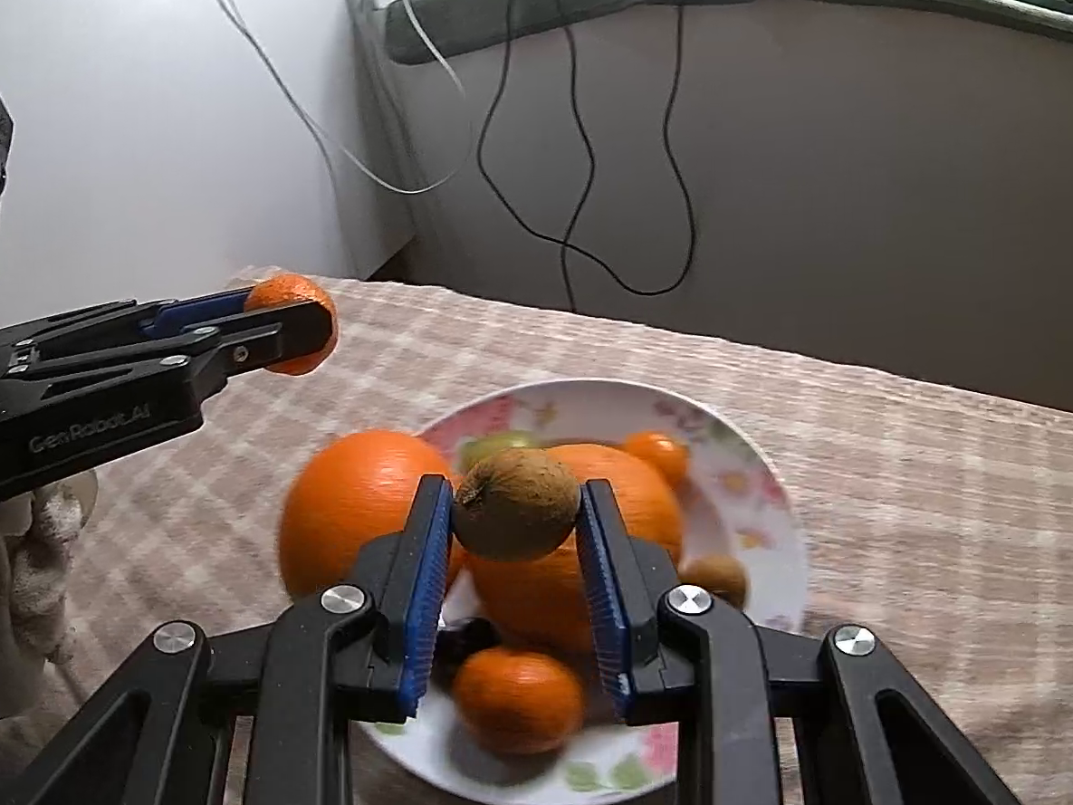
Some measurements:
Camera-to-plate seen at (761, 495) range?
Answer: 0.188 m
Before I do anything, I need to know how wide the brown kiwi seen at (516, 515) is.
Answer: 0.026 m
Let me know the depth of the brown kiwi seen at (516, 515).
Answer: 0.108 m
